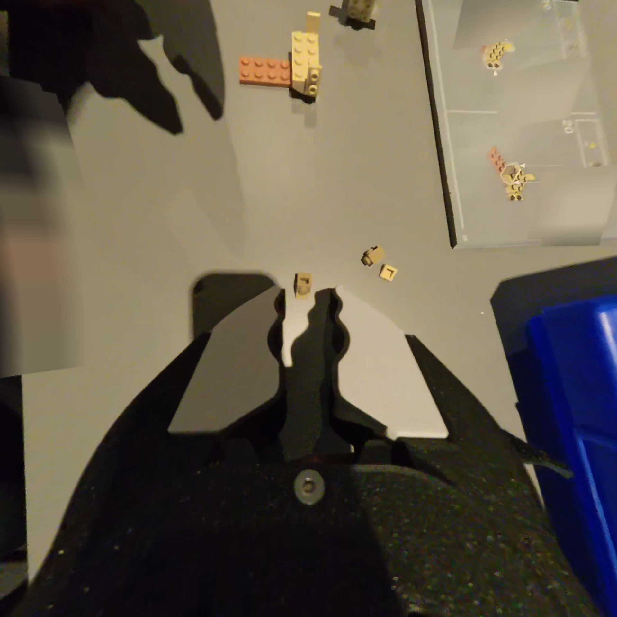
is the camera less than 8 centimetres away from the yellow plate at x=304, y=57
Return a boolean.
false

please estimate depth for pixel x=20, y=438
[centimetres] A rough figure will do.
around 15 centimetres

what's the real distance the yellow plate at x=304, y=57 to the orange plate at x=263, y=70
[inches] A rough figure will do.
around 1 inch

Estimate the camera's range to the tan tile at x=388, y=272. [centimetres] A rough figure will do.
around 16 centimetres

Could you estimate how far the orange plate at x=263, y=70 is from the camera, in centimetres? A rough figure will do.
around 16 centimetres

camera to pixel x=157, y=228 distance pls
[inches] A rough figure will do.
around 6 inches

